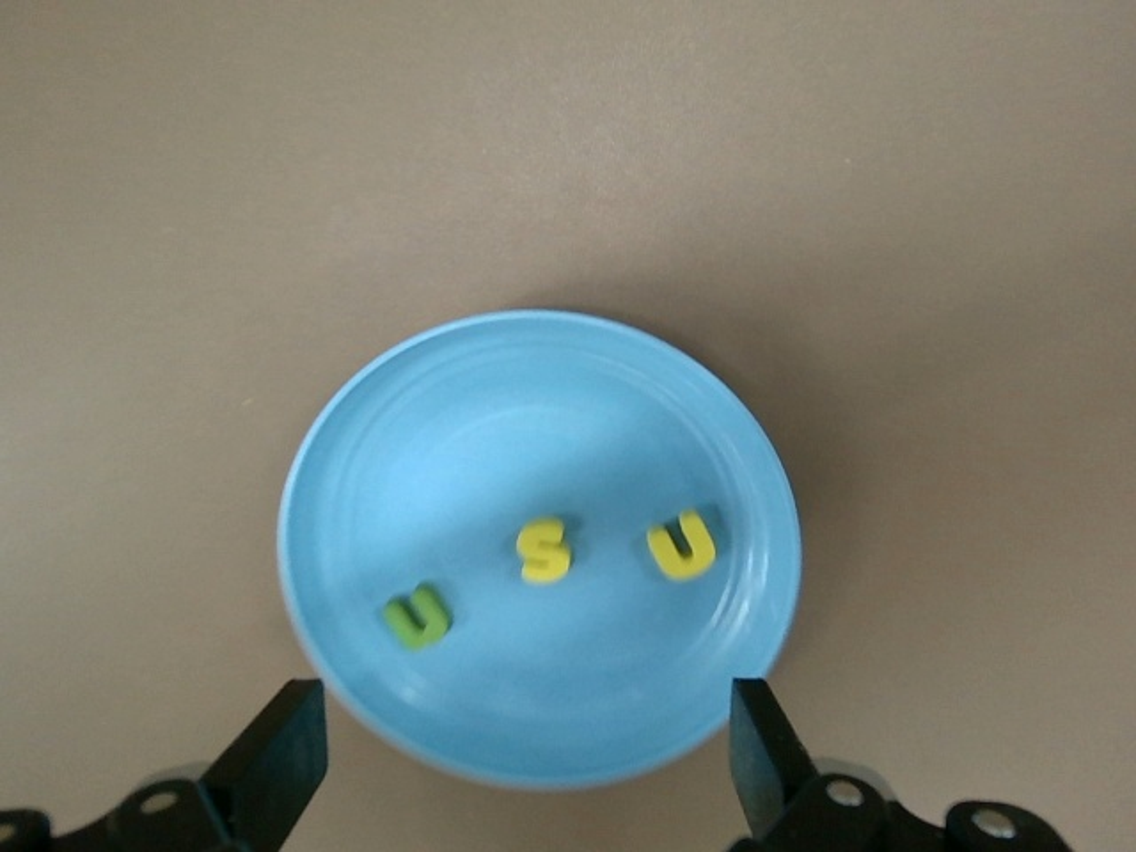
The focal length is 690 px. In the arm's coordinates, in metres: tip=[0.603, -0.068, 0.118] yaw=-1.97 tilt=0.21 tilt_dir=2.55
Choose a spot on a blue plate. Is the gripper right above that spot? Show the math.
Blue plate: at (535, 446)
Where the gripper would land: (558, 505)
Error right in the picture ≈ -0.009 m
Error up in the picture ≈ 0.024 m
Picture right, in the arm's axes = (cos(yaw), sin(yaw)) = (cos(-1.97), sin(-1.97)) = (-0.389, -0.921)
Picture up, in the arm's axes = (-sin(yaw), cos(yaw)) = (0.921, -0.389)
Move = error right × picture right + error up × picture up = -0.009 × (-0.389, -0.921) + 0.024 × (0.921, -0.389) = (0.026, -0.001) m
Target = tip + move = (0.603, -0.068) + (0.026, -0.001) = (0.629, -0.069) m
Distance to move = √(0.026² + (-0.001)²) = 0.026 m
Lined up (within 0.02 m)? 0.026 ≥ 0.02, so no
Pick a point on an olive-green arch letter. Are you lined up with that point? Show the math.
Olive-green arch letter: at (418, 618)
Where the gripper would land: (558, 505)
Error right in the picture ≈ -0.061 m
Error up in the picture ≈ -0.049 m
Picture right, in the arm's axes = (cos(yaw), sin(yaw)) = (cos(-1.97), sin(-1.97)) = (-0.389, -0.921)
Picture up, in the arm's axes = (-sin(yaw), cos(yaw)) = (0.921, -0.389)
Move = error right × picture right + error up × picture up = -0.061 × (-0.389, -0.921) + (-0.049) × (0.921, -0.389) = (-0.021, 0.075) m
Target = tip + move = (0.603, -0.068) + (-0.021, 0.075) = (0.582, 0.007) m
Distance to move = √((-0.021)² + 0.075²) = 0.078 m
Lined up (within 0.02 m)? 0.078 ≥ 0.02, so no
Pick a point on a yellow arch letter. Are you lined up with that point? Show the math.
Yellow arch letter: at (684, 545)
Where the gripper would land: (558, 505)
Error right in the picture ≈ 0.050 m
Error up in the picture ≈ -0.016 m
Picture right, in the arm's axes = (cos(yaw), sin(yaw)) = (cos(-1.97), sin(-1.97)) = (-0.389, -0.921)
Picture up, in the arm's axes = (-sin(yaw), cos(yaw)) = (0.921, -0.389)
Move = error right × picture right + error up × picture up = 0.050 × (-0.389, -0.921) + (-0.016) × (0.921, -0.389) = (-0.034, -0.040) m
Target = tip + move = (0.603, -0.068) + (-0.034, -0.040) = (0.569, -0.108) m
Distance to move = √((-0.034)² + (-0.040)²) = 0.052 m
Lined up (within 0.02 m)? 0.052 ≥ 0.02, so no
